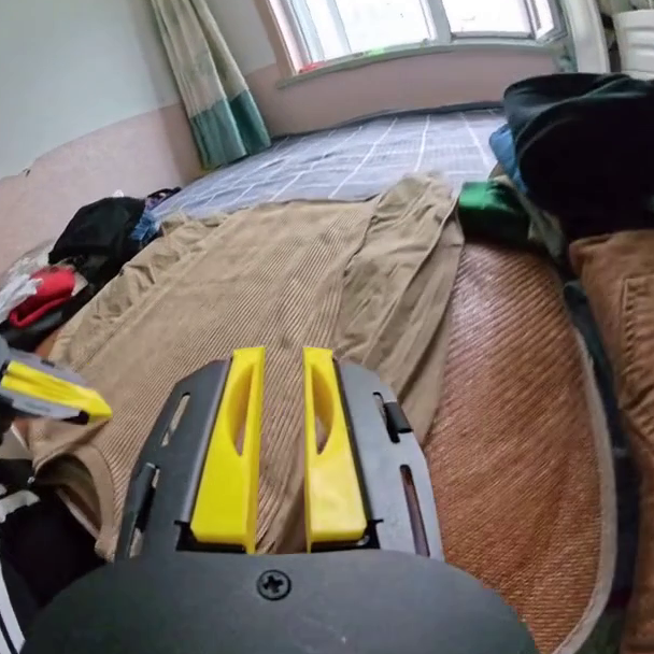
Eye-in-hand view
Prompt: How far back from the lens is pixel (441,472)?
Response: 23.5 cm.

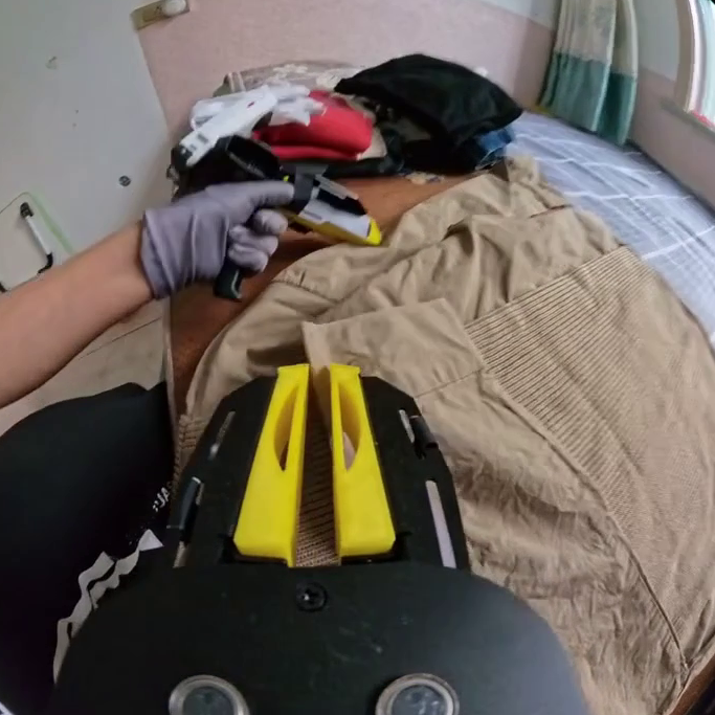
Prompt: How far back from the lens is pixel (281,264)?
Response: 38.0 cm.

